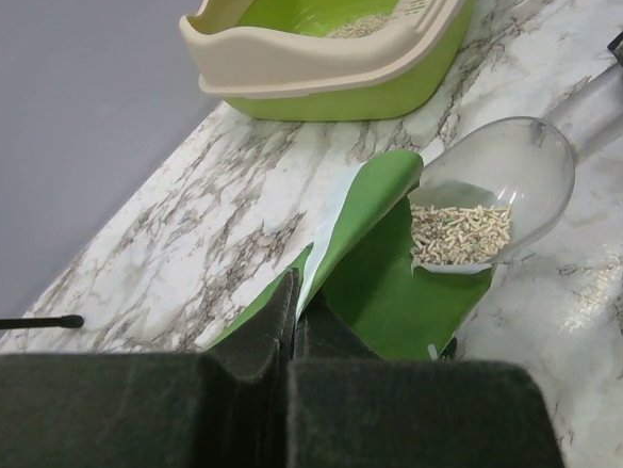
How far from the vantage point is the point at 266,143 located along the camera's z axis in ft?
1.894

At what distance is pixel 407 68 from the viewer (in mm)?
394

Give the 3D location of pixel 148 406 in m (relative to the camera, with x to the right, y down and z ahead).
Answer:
(-0.012, 0.013, 0.032)

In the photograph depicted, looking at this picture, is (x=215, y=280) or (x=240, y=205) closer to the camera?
(x=215, y=280)

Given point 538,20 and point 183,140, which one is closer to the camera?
point 538,20

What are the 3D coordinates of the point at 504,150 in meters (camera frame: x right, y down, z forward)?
(0.090, -0.039, 0.192)

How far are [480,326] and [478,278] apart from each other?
0.151m

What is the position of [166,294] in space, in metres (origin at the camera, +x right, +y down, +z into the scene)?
(-0.178, 0.074, 0.515)

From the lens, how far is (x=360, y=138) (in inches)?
19.34

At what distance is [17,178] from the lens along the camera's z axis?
23.10 inches

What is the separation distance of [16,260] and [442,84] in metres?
0.652

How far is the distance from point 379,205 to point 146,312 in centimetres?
45.9

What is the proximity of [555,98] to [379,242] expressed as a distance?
12.96 inches

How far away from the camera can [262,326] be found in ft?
0.316

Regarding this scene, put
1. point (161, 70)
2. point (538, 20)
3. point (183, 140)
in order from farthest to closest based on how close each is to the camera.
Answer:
point (183, 140), point (161, 70), point (538, 20)

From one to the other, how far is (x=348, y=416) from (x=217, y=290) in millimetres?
461

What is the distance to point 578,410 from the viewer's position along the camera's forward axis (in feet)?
0.862

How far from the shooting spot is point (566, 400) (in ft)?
0.881

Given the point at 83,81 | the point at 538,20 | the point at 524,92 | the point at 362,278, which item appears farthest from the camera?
the point at 83,81

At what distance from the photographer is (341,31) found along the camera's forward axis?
0.613 m

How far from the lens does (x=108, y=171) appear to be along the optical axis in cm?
65.6

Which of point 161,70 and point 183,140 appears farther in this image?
point 183,140

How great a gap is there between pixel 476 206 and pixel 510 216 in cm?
1.6
